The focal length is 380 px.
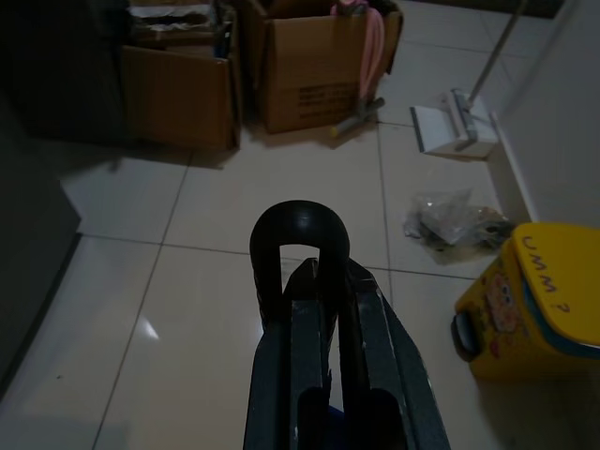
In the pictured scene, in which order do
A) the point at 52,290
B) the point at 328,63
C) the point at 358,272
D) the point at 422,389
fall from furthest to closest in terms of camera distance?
the point at 328,63 → the point at 52,290 → the point at 358,272 → the point at 422,389

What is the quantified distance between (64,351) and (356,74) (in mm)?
969

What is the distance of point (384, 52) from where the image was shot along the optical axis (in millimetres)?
1004

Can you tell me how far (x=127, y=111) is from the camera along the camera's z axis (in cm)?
95.0

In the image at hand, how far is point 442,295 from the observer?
34.72 inches

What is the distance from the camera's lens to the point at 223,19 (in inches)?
34.96

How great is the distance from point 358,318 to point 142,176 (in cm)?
102.9

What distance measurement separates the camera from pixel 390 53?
101.6cm

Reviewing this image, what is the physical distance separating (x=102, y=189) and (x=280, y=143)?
50.1 cm

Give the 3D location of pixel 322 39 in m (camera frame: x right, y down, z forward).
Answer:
(0.055, -0.458, 0.938)

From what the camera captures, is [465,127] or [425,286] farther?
[465,127]

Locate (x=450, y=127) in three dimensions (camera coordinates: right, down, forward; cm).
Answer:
(47.6, -30.4, 118.6)

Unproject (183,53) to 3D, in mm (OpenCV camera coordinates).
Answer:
(-270, -391, 868)

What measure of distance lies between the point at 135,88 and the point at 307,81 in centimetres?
43.7

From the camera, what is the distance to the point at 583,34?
2.733 ft

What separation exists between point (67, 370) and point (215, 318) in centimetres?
29.6

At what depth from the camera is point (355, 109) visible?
1.126m

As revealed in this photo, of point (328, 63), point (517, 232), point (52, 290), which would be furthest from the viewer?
point (328, 63)

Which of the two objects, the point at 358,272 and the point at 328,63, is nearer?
the point at 358,272

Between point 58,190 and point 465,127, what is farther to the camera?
point 465,127

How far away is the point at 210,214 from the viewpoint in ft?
3.128

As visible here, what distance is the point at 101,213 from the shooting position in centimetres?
92.5

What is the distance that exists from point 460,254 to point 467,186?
9.82 inches
